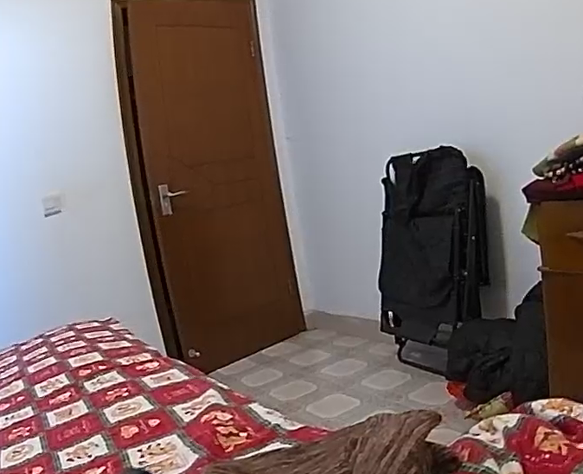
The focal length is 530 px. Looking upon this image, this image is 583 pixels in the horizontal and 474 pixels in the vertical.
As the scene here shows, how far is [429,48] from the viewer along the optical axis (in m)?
2.03

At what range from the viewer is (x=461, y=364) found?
66.45 inches

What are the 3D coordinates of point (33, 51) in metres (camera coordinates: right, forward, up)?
(-1.303, 2.323, 0.955)

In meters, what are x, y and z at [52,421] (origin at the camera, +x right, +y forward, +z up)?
(-0.410, 0.786, -0.285)

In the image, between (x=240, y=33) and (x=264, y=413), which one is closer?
(x=264, y=413)

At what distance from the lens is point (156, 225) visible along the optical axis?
2611 mm

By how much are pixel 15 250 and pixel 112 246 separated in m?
0.50

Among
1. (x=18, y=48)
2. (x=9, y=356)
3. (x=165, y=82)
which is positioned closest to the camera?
(x=9, y=356)

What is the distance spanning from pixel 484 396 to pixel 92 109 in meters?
2.20

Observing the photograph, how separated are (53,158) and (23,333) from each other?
2.718 feet

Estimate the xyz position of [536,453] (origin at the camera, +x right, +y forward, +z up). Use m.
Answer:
(0.203, 0.384, -0.179)

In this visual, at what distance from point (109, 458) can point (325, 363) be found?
1.94 meters

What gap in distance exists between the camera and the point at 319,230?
292.4 cm

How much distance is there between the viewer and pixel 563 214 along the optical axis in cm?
110.5

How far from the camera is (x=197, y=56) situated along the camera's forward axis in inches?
108.26

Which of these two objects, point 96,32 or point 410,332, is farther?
point 96,32

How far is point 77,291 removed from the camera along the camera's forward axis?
2444mm

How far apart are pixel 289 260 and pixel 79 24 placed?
177.4cm

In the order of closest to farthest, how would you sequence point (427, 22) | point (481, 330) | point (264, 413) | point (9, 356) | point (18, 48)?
1. point (264, 413)
2. point (9, 356)
3. point (481, 330)
4. point (427, 22)
5. point (18, 48)

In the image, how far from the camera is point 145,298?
2.63 meters

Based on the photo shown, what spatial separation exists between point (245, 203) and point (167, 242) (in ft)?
1.62

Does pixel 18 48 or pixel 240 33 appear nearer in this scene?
pixel 18 48

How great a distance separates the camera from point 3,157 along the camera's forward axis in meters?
2.26
